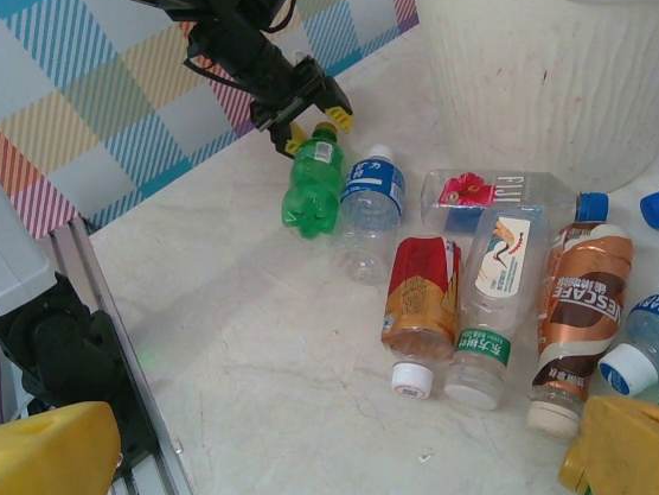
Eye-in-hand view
(1) depth of the red-labelled bottle @ [422, 297]
Solution: It's roughly 14.4 inches from the lens.
(2) Point [106, 17] or point [312, 315], which one's closer?
Solution: Point [312, 315] is nearer the lens.
(3) Could you work out the distance between the red-labelled bottle @ [422, 297] and point [312, 315]?
Solution: About 5.1 inches apart.
(4) Checking: how far is point [217, 451] from my camera right now?
Solution: Its depth is about 15.6 inches.
(5) Is the gap between the camera and point [315, 223] smaller than 40 inches? Return a boolean.
Solution: True
(6) Is point [555, 451] more distant from the camera than 29 inches? Return a boolean.
Solution: False
(7) Looking at this photo, what's the depth of point [474, 134]?
Solution: It's roughly 17.2 inches from the lens.
(8) what depth is point [480, 107] at
Solution: 15.9 inches or so.
